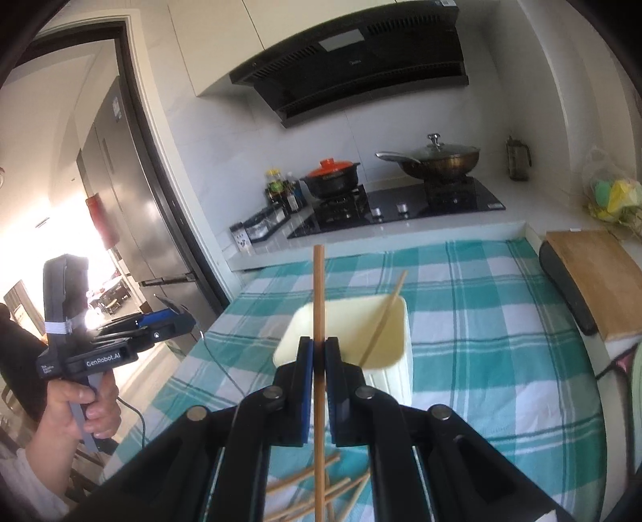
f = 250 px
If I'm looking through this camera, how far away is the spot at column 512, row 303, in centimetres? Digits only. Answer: 35.5
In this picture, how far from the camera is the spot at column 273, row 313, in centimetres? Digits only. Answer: 61.2
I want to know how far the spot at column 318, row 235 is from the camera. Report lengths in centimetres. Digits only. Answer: 81.7
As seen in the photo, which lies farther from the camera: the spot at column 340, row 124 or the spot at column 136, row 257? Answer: spot at column 136, row 257
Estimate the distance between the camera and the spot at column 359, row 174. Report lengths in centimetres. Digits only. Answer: 112.1
